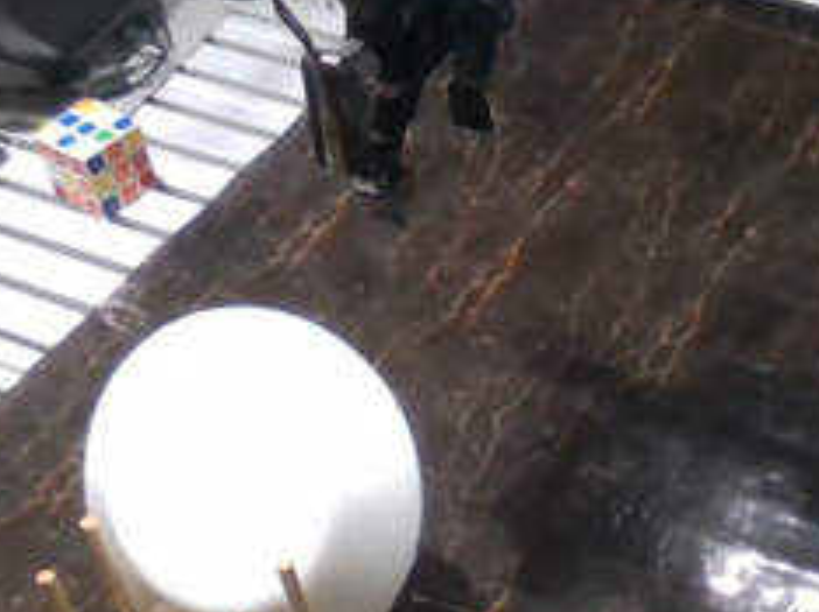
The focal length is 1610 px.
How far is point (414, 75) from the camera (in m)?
0.752
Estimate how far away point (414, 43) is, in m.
0.746
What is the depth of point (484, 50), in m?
0.813
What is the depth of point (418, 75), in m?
0.755
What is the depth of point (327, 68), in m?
0.715
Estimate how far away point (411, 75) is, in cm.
75.0
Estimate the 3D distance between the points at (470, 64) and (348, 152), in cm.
11.7
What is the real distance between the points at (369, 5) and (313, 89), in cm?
4.5
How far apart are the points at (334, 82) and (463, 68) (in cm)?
12.6
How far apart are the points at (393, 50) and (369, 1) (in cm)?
2.8
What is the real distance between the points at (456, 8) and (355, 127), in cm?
8.3
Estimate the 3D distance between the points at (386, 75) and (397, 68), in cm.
0.6
